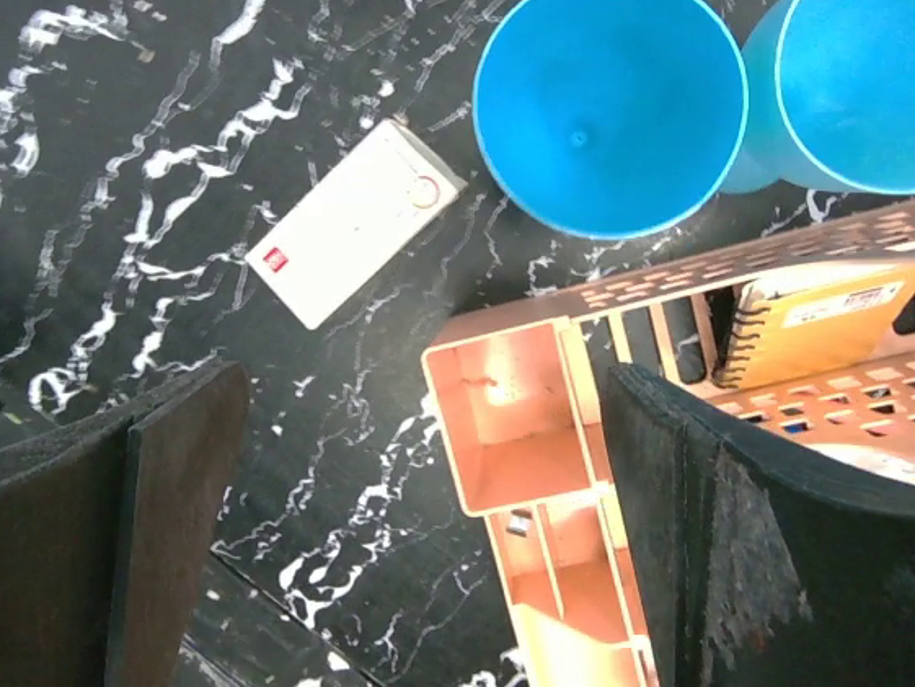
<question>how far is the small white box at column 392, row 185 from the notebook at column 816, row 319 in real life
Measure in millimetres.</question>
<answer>Somewhere around 217 mm.</answer>
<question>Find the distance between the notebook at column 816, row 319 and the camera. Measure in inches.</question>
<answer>I'd say 11.7 in.</answer>
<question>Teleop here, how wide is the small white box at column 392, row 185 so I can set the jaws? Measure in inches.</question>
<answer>Roughly 2.2 in.</answer>
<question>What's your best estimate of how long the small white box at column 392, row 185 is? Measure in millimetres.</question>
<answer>114 mm, roughly.</answer>
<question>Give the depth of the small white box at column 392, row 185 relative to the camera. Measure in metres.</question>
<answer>Its depth is about 0.339 m.</answer>
